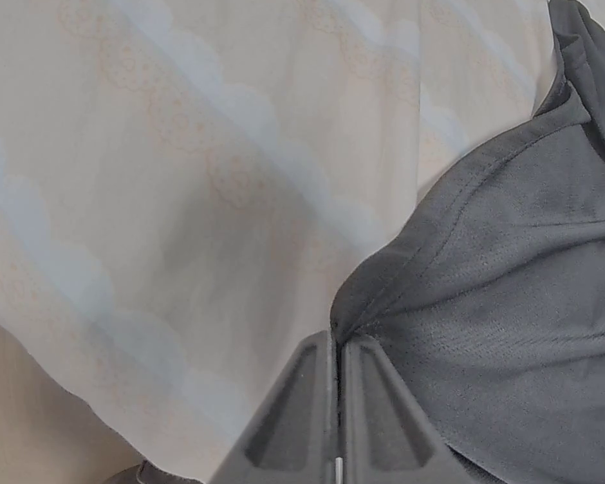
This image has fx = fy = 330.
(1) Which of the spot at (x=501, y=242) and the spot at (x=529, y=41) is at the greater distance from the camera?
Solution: the spot at (x=529, y=41)
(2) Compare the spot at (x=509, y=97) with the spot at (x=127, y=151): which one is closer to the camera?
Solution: the spot at (x=127, y=151)
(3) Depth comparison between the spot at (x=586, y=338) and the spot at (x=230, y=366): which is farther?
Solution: the spot at (x=586, y=338)
